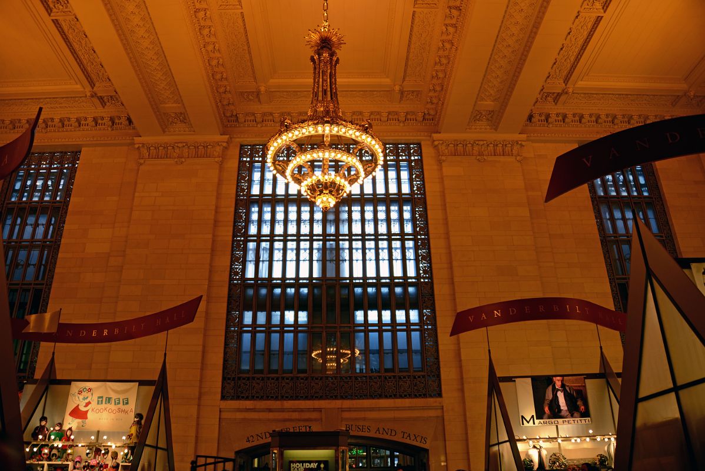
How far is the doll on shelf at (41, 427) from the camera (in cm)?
783.2
